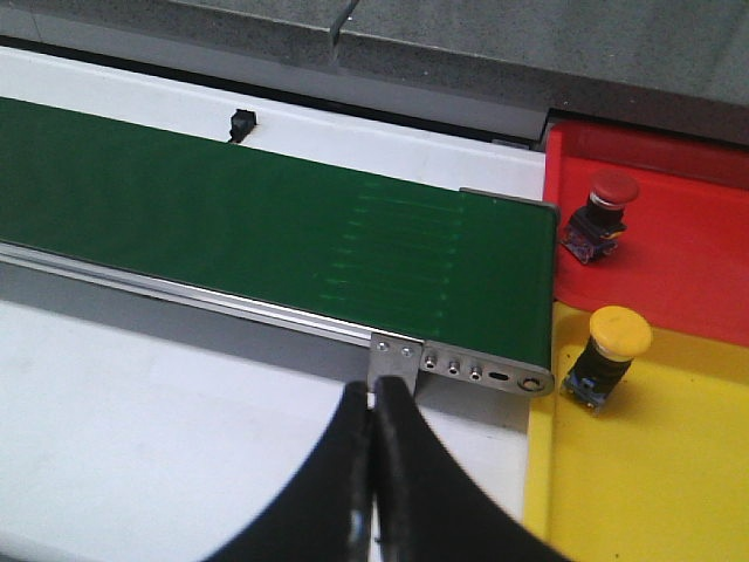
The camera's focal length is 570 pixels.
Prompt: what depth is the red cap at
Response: 449 mm from the camera.

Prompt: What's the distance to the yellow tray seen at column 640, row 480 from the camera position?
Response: It's 371 mm away.

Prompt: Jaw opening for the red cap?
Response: 35 mm or so.

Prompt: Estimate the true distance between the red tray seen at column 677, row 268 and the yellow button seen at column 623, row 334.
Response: roughly 184 mm

